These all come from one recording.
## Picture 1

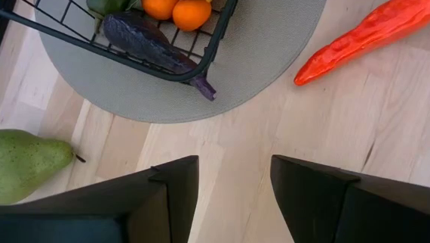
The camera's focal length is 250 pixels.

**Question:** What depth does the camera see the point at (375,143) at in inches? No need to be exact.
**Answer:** 11

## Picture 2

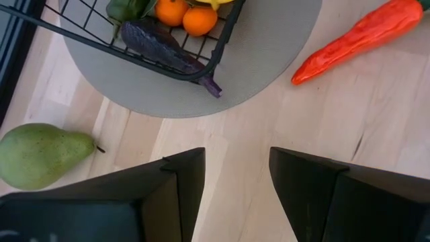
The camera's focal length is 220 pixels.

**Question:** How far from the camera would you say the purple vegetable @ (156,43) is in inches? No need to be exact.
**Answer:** 10

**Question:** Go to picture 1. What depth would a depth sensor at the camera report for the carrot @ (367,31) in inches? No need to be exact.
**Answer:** 10

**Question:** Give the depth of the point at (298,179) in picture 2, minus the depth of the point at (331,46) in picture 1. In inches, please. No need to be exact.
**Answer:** -8

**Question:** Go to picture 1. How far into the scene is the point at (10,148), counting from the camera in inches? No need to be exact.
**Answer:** 10

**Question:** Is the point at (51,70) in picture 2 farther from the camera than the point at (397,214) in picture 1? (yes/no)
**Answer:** Yes

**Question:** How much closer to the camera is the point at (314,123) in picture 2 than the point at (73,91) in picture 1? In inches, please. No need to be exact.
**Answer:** 2

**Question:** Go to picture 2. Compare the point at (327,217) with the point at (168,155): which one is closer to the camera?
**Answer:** point at (327,217)

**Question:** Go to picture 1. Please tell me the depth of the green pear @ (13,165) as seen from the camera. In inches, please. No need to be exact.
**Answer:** 10

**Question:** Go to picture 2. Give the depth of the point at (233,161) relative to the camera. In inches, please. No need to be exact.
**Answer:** 11

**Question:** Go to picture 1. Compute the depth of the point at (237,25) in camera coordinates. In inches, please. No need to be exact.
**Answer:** 12

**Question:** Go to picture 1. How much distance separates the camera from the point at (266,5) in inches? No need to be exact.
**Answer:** 12

